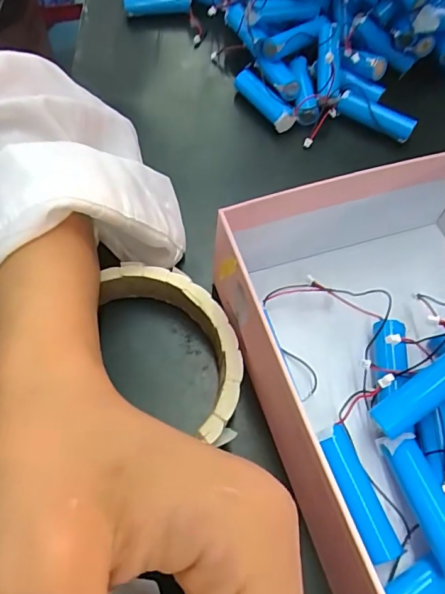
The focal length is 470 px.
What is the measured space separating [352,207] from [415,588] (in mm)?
153

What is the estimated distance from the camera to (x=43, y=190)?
170 millimetres

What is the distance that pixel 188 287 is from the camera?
21.5cm

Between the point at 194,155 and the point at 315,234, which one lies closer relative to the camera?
the point at 315,234

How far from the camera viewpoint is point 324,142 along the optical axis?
0.961ft

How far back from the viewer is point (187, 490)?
9.6 cm

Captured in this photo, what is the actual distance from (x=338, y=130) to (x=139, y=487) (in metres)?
0.261

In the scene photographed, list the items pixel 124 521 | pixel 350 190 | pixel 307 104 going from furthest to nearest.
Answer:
pixel 307 104, pixel 350 190, pixel 124 521

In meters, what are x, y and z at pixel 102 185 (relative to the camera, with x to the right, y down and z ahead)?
(-0.050, -0.046, 0.190)

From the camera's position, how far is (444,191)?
23.3cm

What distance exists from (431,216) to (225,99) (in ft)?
0.507

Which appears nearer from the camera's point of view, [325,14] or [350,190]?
[350,190]

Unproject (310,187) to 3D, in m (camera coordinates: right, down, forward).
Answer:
(0.038, -0.047, 0.198)

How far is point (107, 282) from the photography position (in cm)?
21.6

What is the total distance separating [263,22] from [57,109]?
0.553 feet

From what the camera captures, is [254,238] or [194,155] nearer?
[254,238]

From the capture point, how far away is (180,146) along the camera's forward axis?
0.288m

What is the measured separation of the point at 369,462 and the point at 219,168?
191 millimetres

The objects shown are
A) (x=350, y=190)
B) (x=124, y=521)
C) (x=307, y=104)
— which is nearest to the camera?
(x=124, y=521)

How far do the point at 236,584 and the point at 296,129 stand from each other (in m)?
0.264

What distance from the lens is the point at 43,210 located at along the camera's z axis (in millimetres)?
164

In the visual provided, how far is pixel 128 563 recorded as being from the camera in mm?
95

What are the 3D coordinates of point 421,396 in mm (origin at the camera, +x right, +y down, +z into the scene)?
(77, 38, 186)
